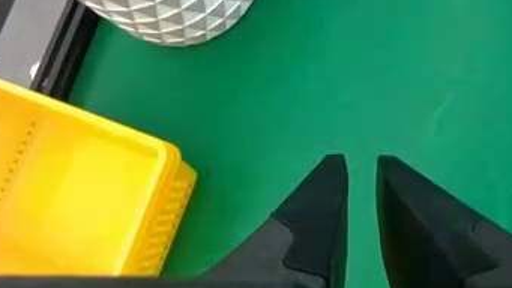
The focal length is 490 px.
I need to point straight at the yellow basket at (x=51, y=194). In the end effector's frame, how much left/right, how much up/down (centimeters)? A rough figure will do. left: 20 cm, down: 12 cm
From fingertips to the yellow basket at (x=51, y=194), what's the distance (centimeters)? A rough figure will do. 31 cm
